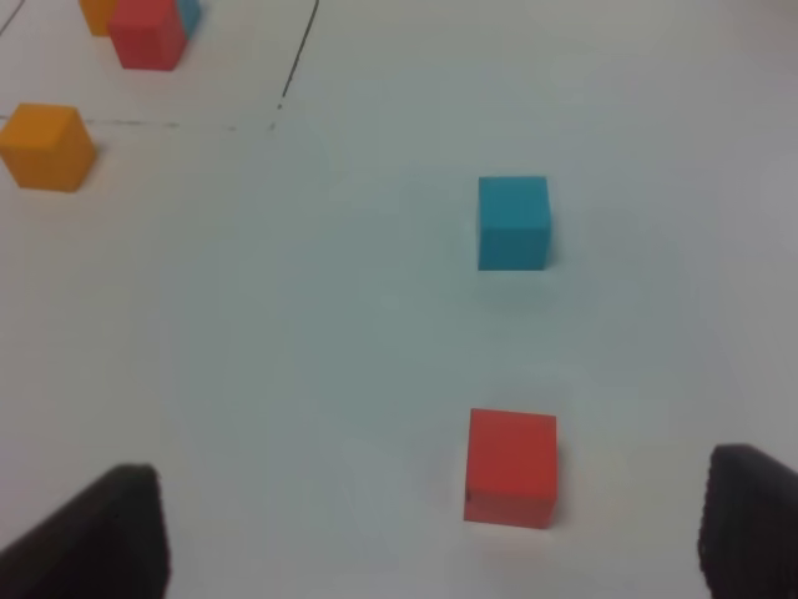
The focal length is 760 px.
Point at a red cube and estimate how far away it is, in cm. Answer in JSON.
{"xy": [510, 468], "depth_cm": 33.2}
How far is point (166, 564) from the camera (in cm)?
12.0
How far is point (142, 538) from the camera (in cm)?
11.0
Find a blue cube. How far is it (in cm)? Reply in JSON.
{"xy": [513, 221], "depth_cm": 42.6}
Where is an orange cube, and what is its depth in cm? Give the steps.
Location: (45, 145)
Edge pixels: (46, 189), (50, 104)
Size in pixels = sqrt((50 - 46)^2 + (189 - 104)^2) = 85 px
Actual size ≈ 5.3 cm
Depth = focal length * actual size / size in pixels = 760 * 5.3 / 85 = 47.4 cm
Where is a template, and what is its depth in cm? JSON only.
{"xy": [147, 33], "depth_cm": 54.1}
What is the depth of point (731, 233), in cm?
47.0
